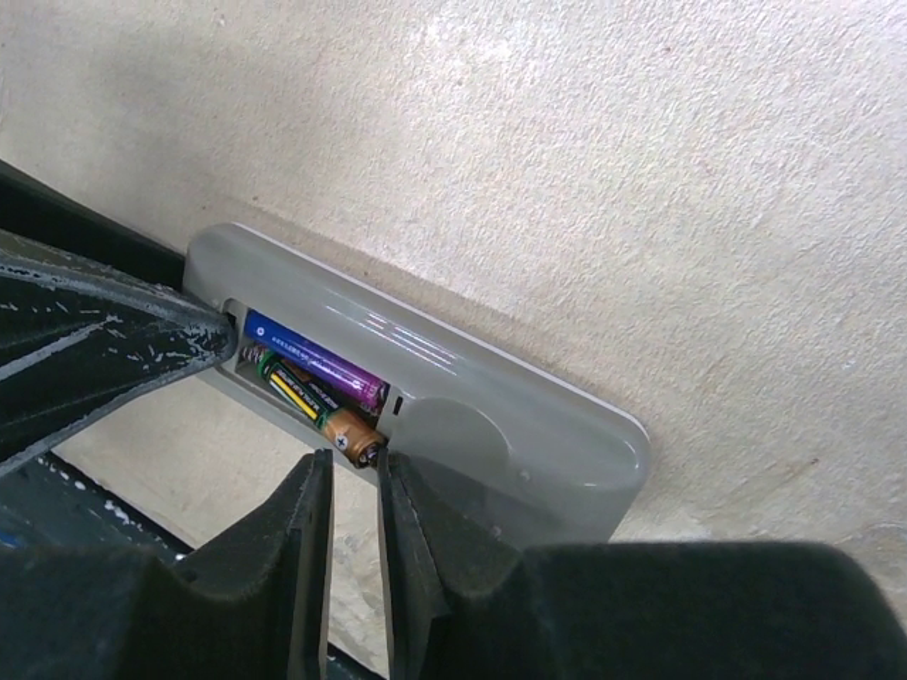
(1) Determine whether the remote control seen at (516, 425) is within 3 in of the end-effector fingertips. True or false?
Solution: True.
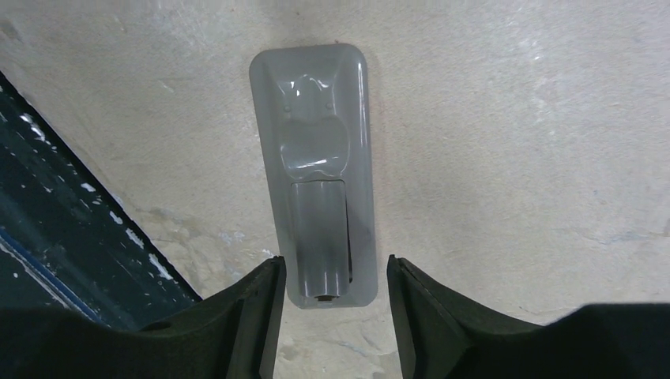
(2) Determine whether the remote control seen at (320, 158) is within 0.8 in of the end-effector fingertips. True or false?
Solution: False.
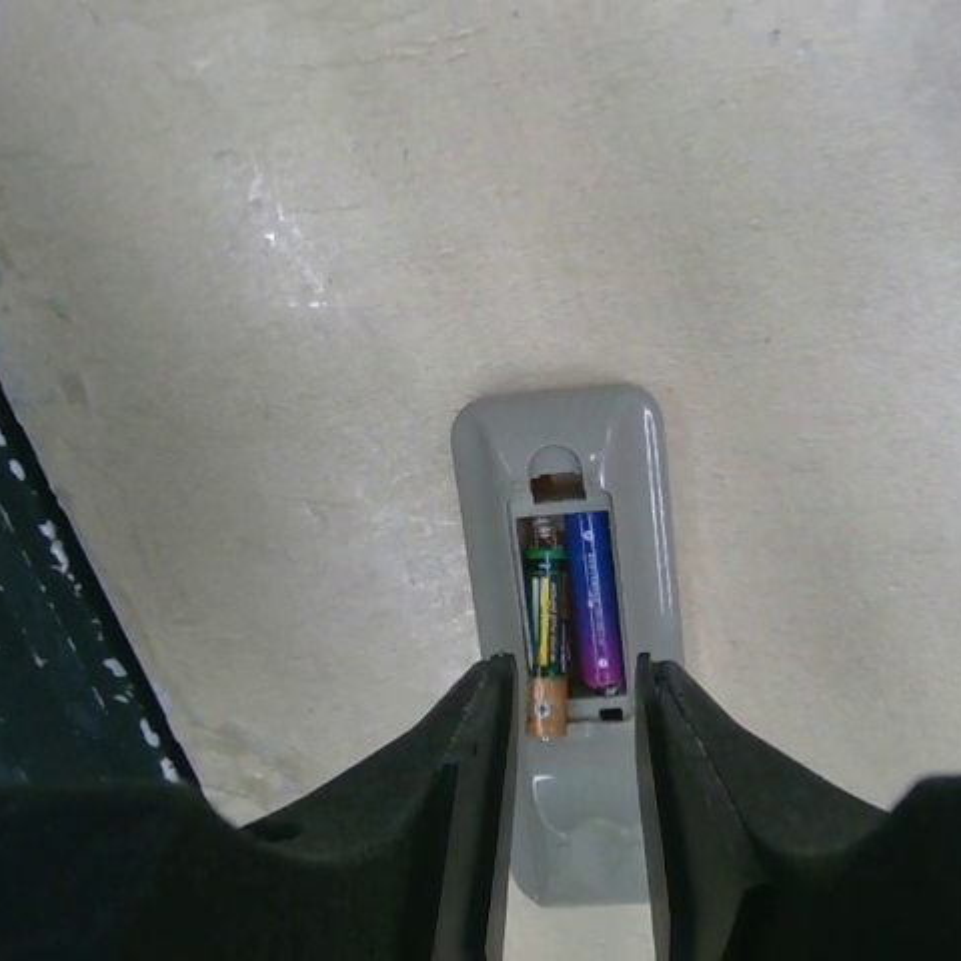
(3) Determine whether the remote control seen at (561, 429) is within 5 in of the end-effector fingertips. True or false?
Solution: True.
